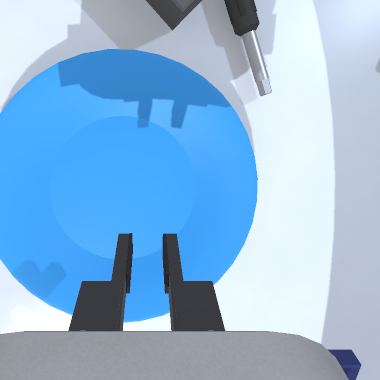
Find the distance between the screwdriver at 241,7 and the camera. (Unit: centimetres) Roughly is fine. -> Roughly 21 cm from the viewpoint.
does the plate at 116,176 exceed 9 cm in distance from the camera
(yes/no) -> yes
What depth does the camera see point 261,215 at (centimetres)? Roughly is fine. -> Point 261,215 sits about 26 cm away.
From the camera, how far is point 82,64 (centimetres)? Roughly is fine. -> The camera is 19 cm from point 82,64.
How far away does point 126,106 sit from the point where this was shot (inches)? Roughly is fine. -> Looks like 8 in.
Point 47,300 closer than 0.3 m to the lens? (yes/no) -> yes
